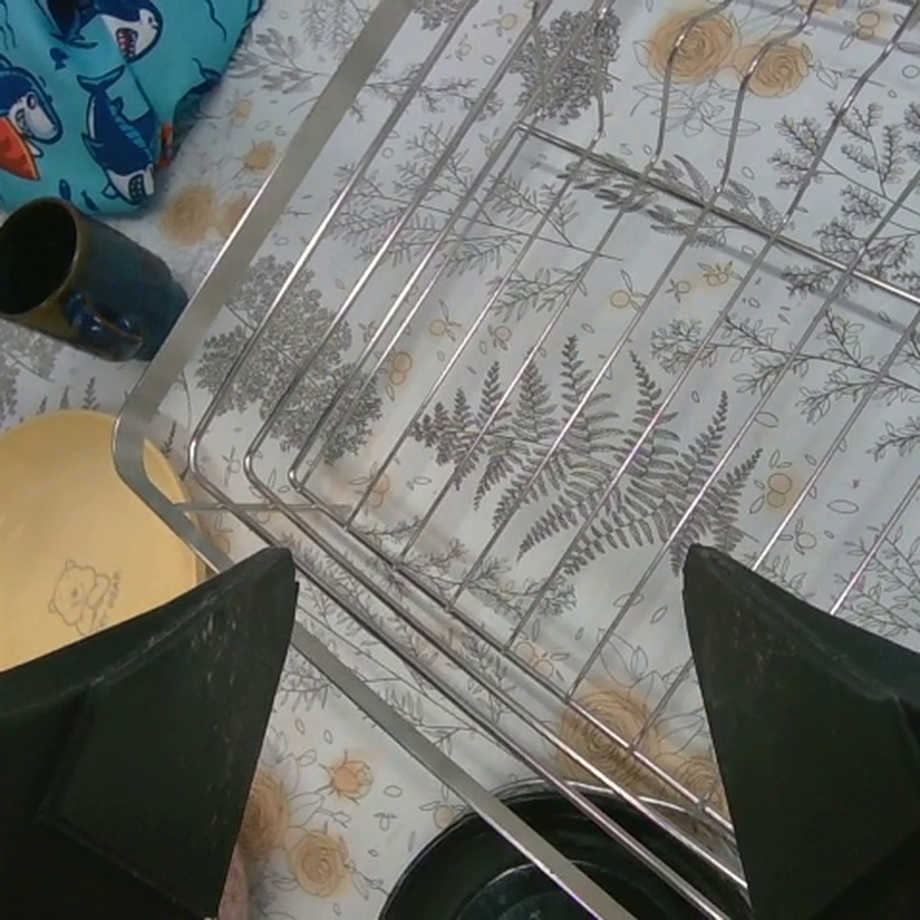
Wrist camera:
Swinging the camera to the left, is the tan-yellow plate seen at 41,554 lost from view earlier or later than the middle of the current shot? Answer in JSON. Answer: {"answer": "later"}
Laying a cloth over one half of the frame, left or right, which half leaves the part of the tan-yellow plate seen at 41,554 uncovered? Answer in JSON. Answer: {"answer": "right"}
